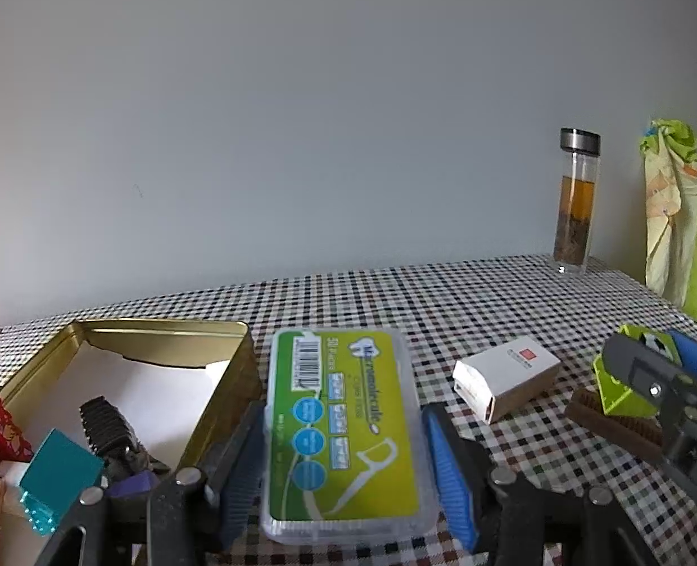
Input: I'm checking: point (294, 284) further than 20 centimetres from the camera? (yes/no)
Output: Yes
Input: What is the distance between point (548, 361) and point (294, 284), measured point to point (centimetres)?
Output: 29 centimetres
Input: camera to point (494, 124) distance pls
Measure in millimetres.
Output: 405 millimetres
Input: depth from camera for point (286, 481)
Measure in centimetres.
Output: 8 centimetres
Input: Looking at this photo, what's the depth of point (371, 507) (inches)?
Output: 3 inches
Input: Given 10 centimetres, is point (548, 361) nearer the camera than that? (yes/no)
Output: No
